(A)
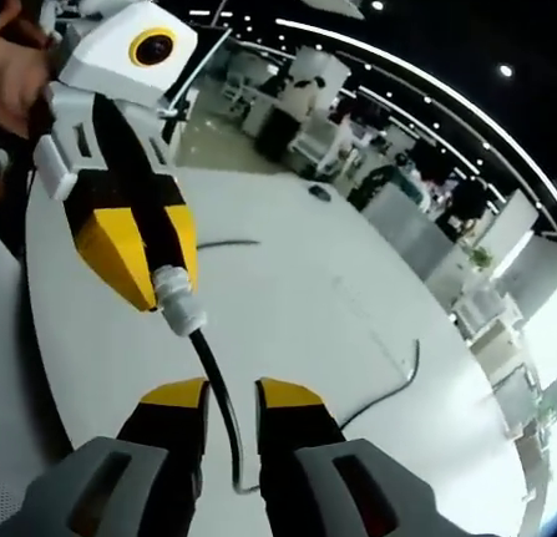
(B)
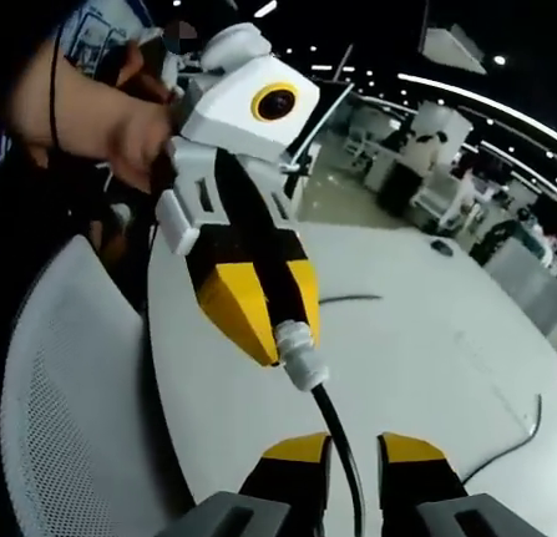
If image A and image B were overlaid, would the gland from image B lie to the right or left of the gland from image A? Right.
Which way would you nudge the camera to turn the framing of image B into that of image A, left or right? Right.
